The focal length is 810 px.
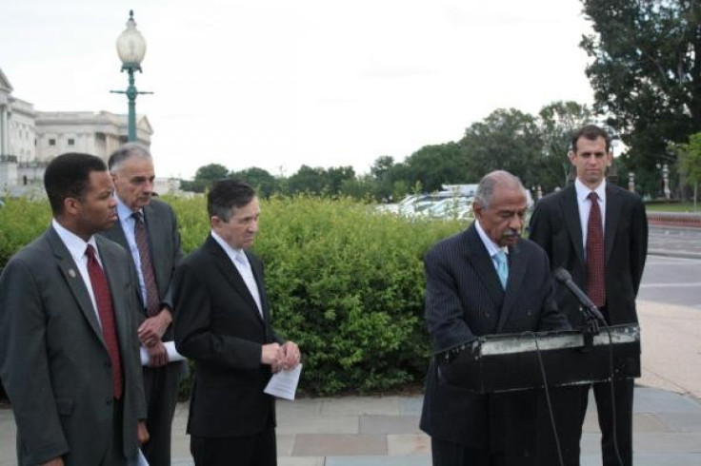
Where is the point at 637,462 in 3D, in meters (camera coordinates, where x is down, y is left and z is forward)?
(1.58, -1.97, 5.59)

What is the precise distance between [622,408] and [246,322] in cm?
241

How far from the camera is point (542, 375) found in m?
3.04

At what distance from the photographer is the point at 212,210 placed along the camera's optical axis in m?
3.91

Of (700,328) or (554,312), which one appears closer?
(554,312)

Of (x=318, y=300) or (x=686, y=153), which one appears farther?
(x=686, y=153)

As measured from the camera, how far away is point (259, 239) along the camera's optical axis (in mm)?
7559

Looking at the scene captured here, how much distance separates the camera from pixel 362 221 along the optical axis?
8.24m

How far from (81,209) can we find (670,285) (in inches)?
587

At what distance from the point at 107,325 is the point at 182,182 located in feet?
67.2

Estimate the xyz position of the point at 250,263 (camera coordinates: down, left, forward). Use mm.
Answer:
(155, 498, 4074)

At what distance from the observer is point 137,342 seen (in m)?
3.76

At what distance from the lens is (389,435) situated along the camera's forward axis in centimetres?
634

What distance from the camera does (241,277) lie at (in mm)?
3873

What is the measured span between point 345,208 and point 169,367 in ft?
14.4

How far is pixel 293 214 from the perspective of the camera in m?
8.32

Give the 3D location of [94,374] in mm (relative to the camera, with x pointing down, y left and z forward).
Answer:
(578, 1045, 3328)

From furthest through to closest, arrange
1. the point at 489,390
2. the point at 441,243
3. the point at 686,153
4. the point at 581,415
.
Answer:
the point at 686,153, the point at 581,415, the point at 441,243, the point at 489,390

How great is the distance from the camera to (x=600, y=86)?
5859 cm

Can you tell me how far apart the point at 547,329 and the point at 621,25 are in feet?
193

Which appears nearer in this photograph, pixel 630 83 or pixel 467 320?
pixel 467 320

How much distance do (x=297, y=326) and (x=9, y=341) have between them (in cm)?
433

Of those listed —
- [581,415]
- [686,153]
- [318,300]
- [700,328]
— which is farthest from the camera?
[686,153]
